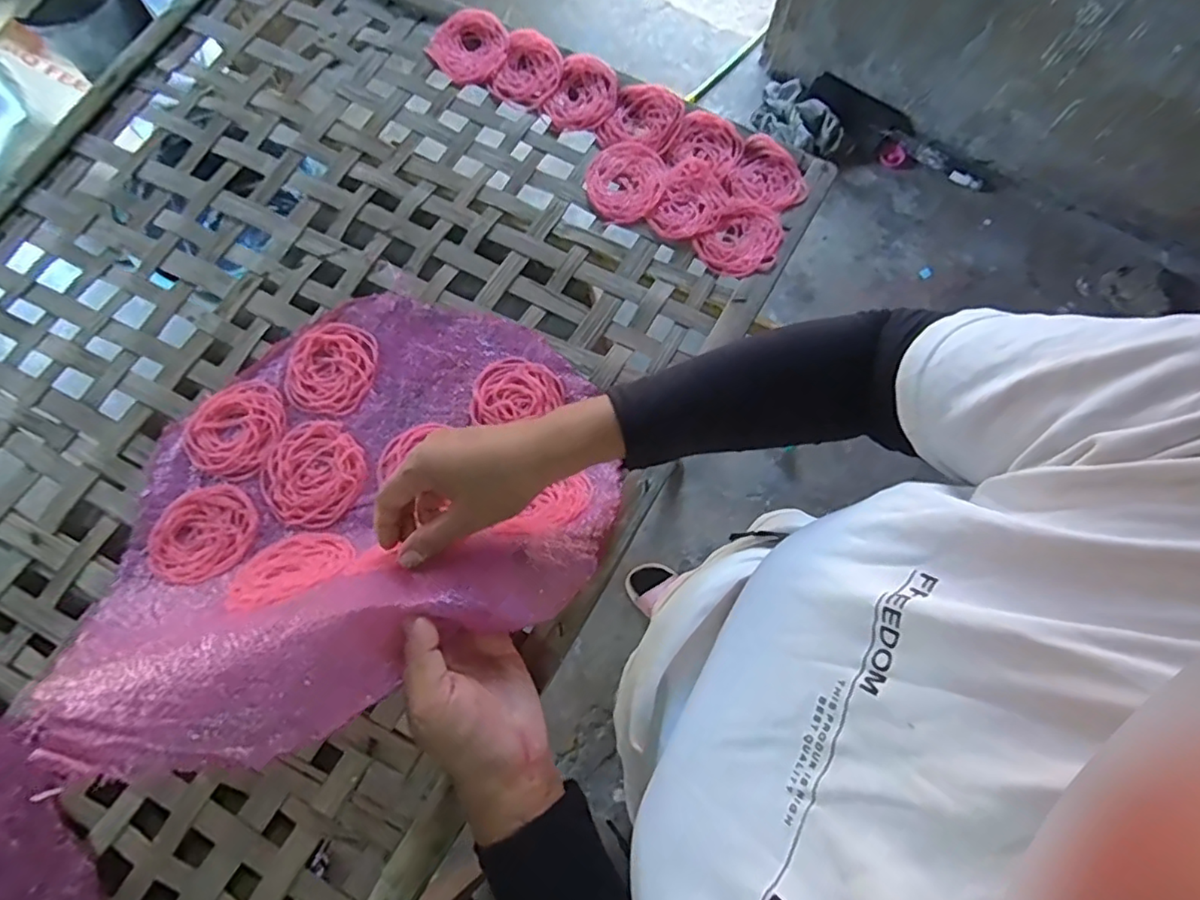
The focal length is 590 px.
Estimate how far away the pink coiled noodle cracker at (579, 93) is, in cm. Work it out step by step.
Edge pixels: (578, 53), (578, 131)
Actual size ≈ 7.2 cm
Size in the image = 131 − 53 = 78 px
Depth = focal length × actual size / size in the image = 590 × 7.2 / 78 = 54.5 cm
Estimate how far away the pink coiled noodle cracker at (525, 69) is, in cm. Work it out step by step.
Edge pixels: (542, 34), (513, 103)
Actual size ≈ 7.0 cm
Size in the image = √((542 − 513)² + (103 − 34)²) = 75 px
Depth = focal length × actual size / size in the image = 590 × 7.0 / 75 = 55.1 cm
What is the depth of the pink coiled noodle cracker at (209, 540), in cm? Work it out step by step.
Edge pixels: (148, 536), (256, 536)
Actual size ≈ 8.1 cm
Size in the image = 256 − 148 = 108 px
Depth = focal length × actual size / size in the image = 590 × 8.1 / 108 = 44.2 cm
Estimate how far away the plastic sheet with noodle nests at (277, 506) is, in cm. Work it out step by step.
Edge pixels: (26, 695), (595, 388)
Actual size ≈ 43.3 cm
Size in the image = √((595 − 26)² + (695 − 388)²) = 647 px
Depth = focal length × actual size / size in the image = 590 × 43.3 / 647 = 39.5 cm
